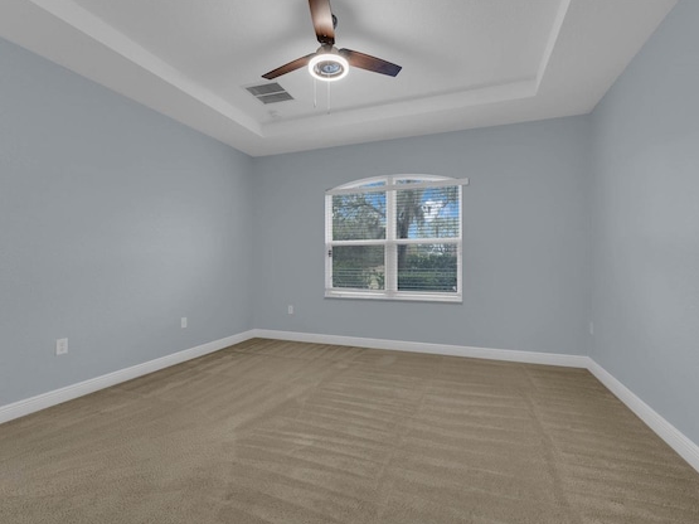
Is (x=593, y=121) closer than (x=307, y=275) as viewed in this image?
Yes

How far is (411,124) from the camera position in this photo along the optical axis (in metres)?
3.73

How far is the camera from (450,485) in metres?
1.61

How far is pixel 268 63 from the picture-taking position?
2.90 metres

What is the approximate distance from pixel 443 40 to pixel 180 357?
4.06 m

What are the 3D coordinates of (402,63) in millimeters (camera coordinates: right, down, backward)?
(475, -1753, -2871)

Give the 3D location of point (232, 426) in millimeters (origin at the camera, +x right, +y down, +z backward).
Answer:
(-799, 1129, -2279)

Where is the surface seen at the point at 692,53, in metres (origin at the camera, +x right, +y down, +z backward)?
(1.94, -1.18, -1.76)

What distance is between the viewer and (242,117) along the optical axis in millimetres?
3873

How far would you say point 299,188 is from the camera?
15.5 feet

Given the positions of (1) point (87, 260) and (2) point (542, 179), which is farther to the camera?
(2) point (542, 179)

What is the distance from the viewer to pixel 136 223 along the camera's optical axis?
334cm

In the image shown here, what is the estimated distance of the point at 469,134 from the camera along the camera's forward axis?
3.88m

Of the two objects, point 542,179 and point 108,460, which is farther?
point 542,179

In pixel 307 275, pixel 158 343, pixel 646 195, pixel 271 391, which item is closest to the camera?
pixel 646 195

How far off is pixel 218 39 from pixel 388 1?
135 centimetres

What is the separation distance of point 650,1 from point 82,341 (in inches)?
188

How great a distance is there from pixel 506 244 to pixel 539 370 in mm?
1401

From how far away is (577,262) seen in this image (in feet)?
11.3

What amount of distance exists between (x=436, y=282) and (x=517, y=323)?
103 cm

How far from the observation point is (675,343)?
6.22 ft

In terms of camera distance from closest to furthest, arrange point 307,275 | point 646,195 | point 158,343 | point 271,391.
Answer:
point 646,195 < point 271,391 < point 158,343 < point 307,275

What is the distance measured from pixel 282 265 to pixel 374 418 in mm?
2962
